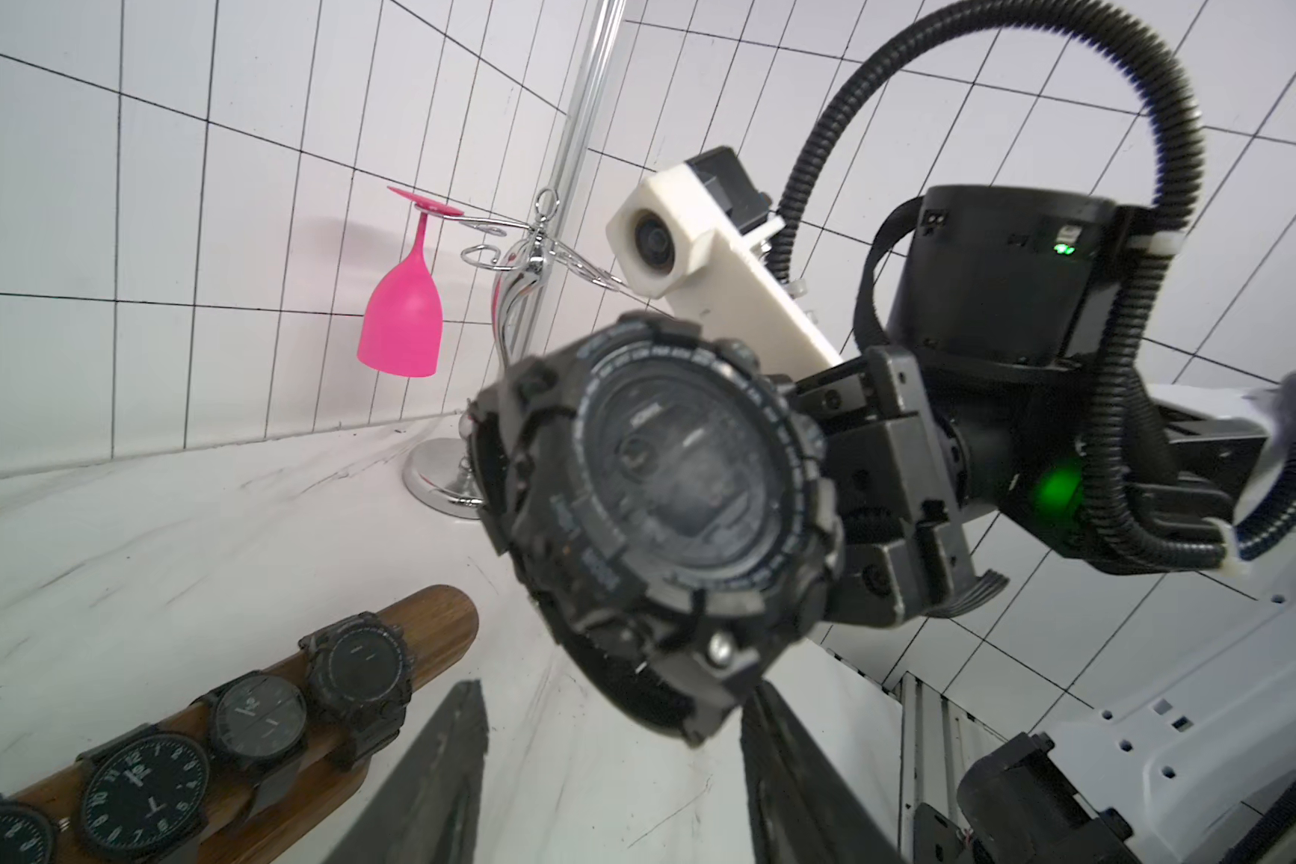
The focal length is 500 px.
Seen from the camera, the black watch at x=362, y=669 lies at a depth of 26 cm.
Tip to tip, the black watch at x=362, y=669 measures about 7 cm.
